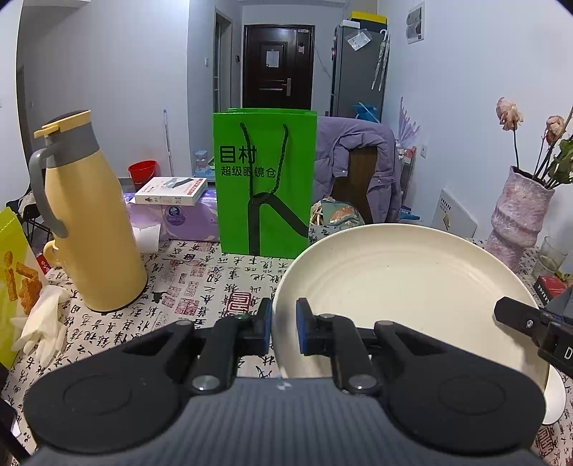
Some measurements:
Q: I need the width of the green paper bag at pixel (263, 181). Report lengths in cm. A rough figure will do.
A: ~17 centimetres.
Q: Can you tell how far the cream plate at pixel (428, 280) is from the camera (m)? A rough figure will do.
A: ~0.20 metres.
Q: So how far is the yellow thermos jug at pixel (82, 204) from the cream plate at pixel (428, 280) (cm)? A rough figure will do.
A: ~42 centimetres.
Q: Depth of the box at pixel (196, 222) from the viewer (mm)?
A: ~538 millimetres.
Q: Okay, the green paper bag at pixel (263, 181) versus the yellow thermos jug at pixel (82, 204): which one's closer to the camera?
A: The yellow thermos jug.
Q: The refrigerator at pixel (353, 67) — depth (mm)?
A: ~2423 millimetres.
